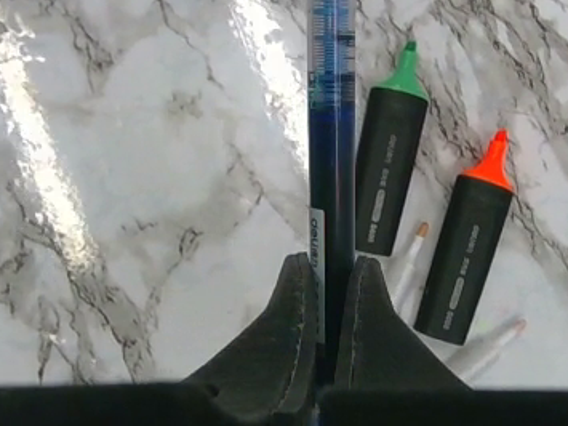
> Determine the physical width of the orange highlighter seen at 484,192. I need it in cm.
2.6
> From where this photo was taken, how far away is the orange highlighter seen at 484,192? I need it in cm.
28.0
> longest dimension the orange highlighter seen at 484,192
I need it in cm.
9.9
